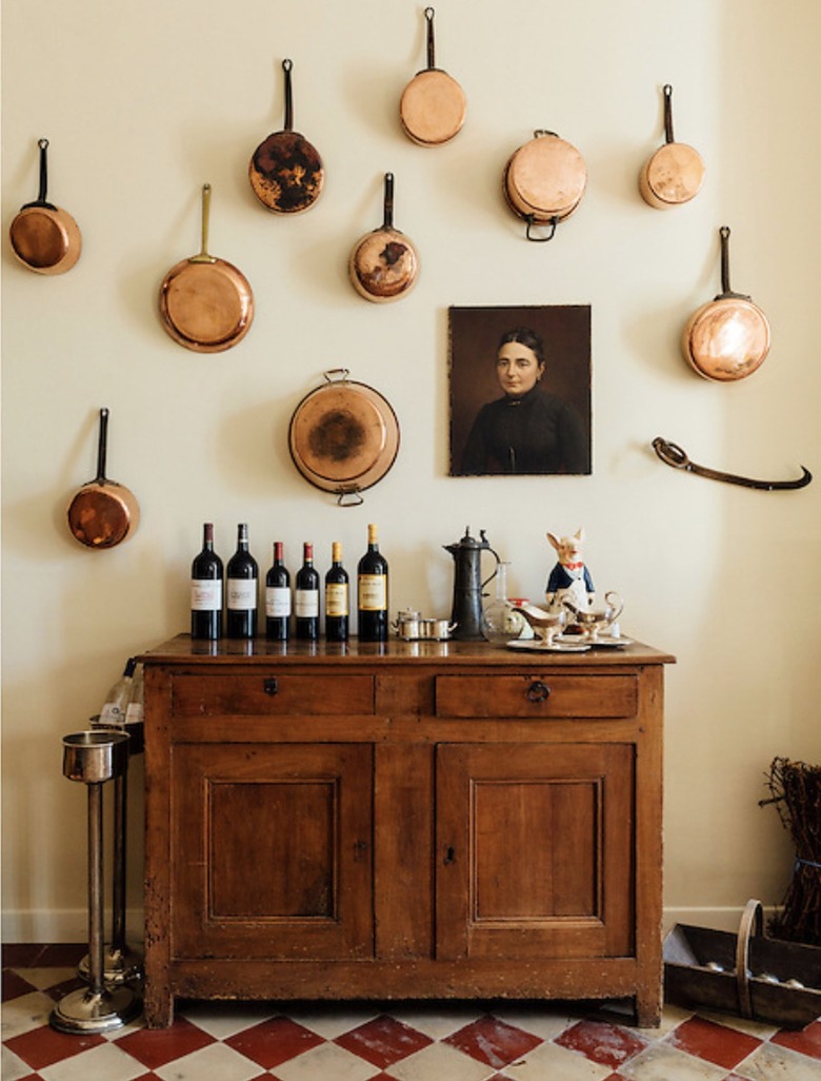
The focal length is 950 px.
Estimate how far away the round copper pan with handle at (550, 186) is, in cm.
297.3
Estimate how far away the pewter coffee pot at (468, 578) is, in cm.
289.3
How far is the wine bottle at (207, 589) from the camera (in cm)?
286.5
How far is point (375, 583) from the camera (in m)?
2.87
